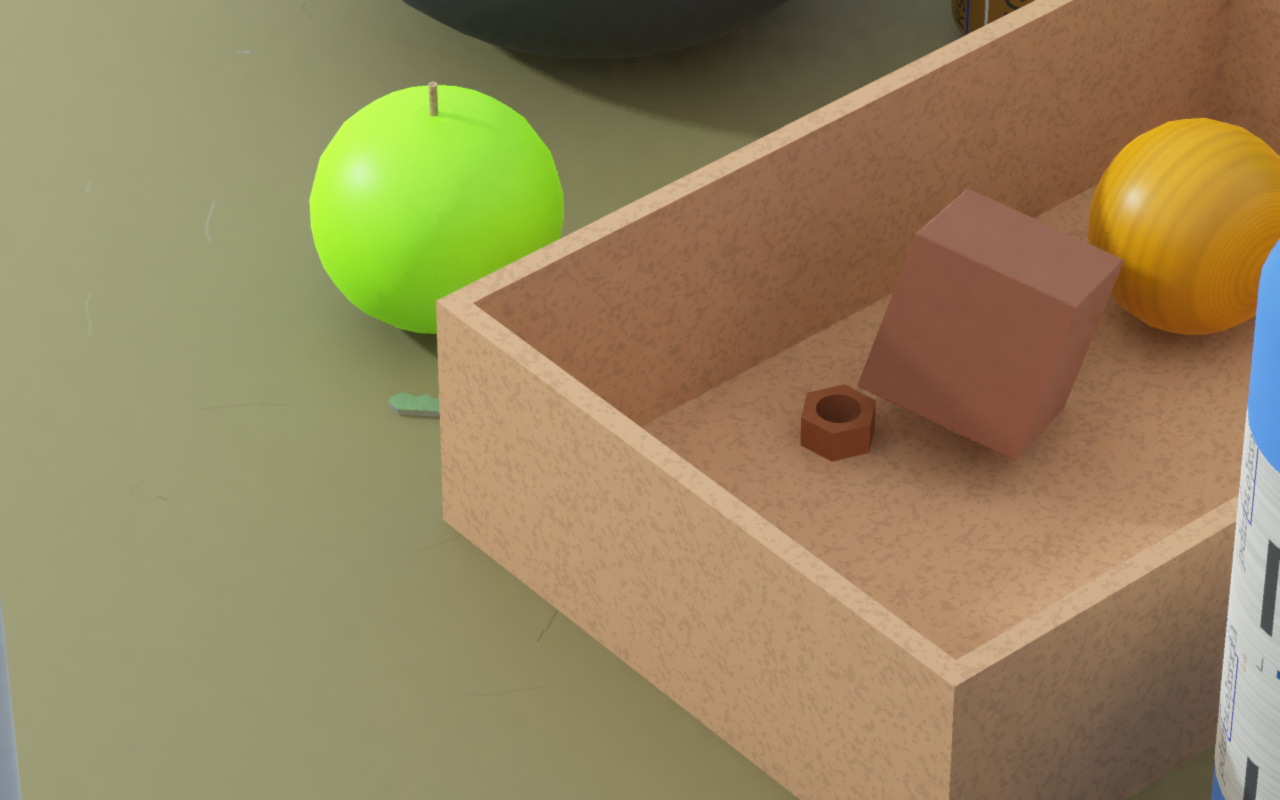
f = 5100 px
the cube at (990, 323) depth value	137 cm
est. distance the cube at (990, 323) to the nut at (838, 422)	7 cm
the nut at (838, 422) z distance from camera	142 cm
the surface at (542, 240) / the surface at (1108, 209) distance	16 cm
